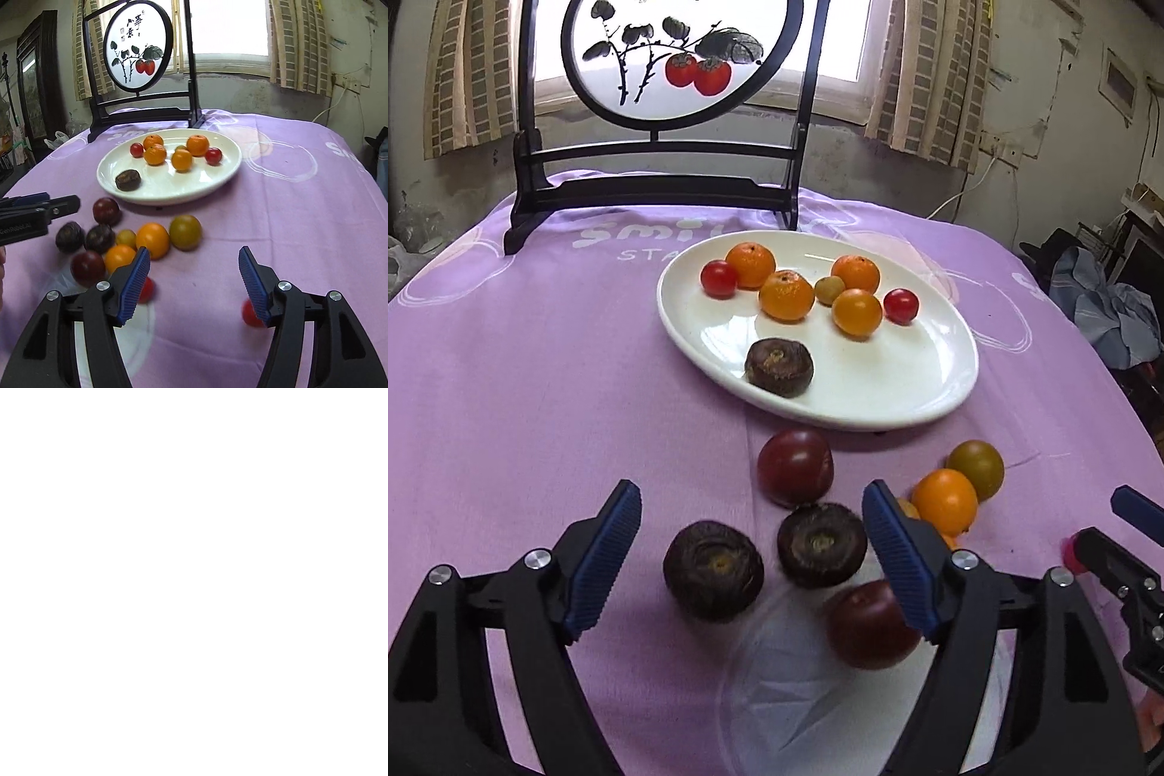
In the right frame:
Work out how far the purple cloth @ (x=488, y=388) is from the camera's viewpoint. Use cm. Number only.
19.5
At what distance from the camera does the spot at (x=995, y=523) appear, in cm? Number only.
19.4
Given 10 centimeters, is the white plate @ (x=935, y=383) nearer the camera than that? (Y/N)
N
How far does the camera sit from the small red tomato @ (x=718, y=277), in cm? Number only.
28.1
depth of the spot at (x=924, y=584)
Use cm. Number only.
7.1
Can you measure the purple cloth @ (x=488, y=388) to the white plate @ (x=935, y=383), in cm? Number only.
32.6
